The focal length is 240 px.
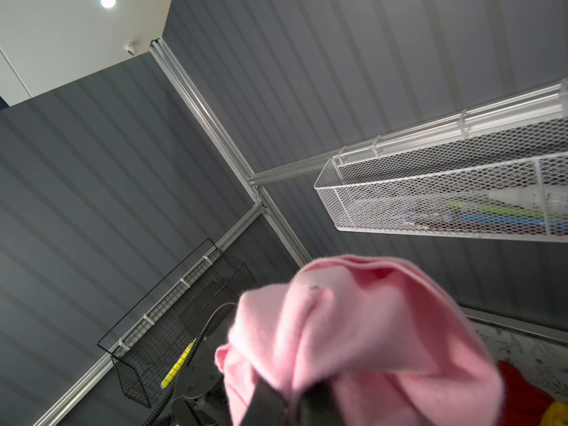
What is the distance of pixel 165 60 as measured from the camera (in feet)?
2.357

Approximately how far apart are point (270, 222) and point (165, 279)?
1.289 feet

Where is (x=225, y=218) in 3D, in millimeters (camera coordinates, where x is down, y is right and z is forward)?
(16, -202, 836)

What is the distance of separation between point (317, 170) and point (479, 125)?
350mm

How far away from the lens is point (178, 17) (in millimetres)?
606

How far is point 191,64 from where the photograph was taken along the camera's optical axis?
0.694 meters

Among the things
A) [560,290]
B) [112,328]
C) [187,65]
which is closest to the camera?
[560,290]

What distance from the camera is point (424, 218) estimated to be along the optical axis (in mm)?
374

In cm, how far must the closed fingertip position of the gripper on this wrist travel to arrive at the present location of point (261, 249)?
83.7

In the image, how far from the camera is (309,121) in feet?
1.789

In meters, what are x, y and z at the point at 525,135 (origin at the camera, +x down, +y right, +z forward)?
(-0.093, 0.309, 0.289)

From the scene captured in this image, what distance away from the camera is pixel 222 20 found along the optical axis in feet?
1.707

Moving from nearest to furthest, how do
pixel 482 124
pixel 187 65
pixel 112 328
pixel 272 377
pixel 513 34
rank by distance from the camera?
pixel 272 377 < pixel 513 34 < pixel 482 124 < pixel 112 328 < pixel 187 65

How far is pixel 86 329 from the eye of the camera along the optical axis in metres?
0.622

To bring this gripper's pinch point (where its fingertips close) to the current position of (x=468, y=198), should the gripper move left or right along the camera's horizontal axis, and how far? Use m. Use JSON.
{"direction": "right", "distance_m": 0.266}

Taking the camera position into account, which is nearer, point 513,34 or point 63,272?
point 513,34

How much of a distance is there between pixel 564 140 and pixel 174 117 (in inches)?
33.57

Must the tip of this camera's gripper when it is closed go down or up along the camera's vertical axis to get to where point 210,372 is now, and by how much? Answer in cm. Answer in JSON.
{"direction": "down", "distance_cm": 13.2}

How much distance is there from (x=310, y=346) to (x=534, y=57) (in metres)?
0.397

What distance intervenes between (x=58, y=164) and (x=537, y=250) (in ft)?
3.352

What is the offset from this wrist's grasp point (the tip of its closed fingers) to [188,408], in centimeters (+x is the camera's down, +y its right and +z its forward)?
(16.4, -11.3, 19.1)

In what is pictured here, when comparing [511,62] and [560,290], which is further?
[560,290]

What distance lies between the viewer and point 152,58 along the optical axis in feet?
2.372

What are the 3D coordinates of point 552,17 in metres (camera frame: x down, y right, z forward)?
(-0.192, 0.282, 0.234)

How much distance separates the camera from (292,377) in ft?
0.224

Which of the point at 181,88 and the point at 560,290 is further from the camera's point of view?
the point at 181,88

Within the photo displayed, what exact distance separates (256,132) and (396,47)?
43.5cm
